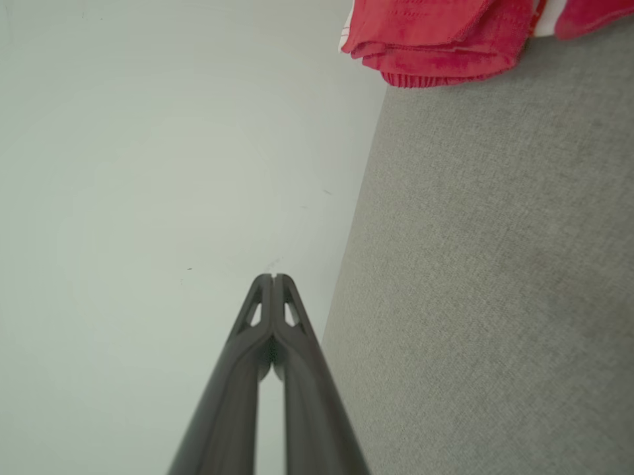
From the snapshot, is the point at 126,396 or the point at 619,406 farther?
the point at 126,396

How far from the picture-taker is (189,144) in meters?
0.528

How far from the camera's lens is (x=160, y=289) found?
62.9cm

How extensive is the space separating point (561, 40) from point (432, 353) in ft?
0.563

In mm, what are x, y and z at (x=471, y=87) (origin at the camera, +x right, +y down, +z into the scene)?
(90, -89, 210)

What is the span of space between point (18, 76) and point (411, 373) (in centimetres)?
66.0

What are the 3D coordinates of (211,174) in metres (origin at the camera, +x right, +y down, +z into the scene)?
(-0.185, -0.110, 0.553)

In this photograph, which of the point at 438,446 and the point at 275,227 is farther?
the point at 275,227

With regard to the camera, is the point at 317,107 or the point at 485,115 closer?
the point at 485,115

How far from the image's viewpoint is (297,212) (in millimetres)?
602

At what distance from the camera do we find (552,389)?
0.138m

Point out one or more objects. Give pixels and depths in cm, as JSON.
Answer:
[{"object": "garment", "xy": [436, 36], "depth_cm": 15.2}]

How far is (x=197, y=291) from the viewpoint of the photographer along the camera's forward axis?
643 millimetres

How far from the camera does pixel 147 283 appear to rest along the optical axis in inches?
24.36

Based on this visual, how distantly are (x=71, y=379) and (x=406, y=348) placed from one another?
0.842m

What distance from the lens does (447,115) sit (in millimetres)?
231

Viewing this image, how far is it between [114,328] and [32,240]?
0.241 m

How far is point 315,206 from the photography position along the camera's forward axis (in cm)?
60.1
